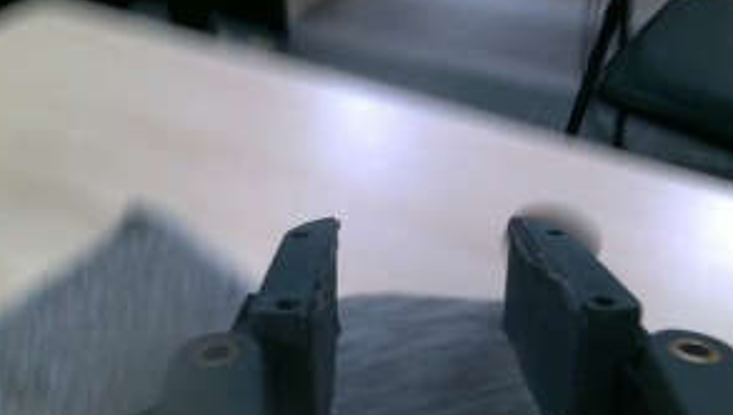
Of the cloth at (x=98, y=343) and the point at (x=519, y=48), the camera is farther from the point at (x=519, y=48).
Seen from the camera, the point at (x=726, y=138) lies at a depth of 78 cm.
The camera sees the point at (x=384, y=196) at a depth of 34 cm.
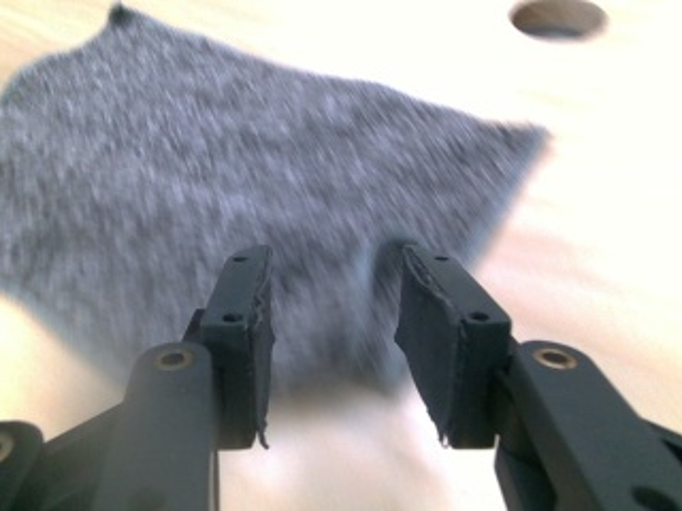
Of the cloth at (x=199, y=160) and the point at (x=455, y=422), the camera is farther from the cloth at (x=199, y=160).
Seen from the camera, the point at (x=680, y=388) lies at a depth of 15 cm.
The camera sees the point at (x=553, y=237) at a depth of 18 cm.
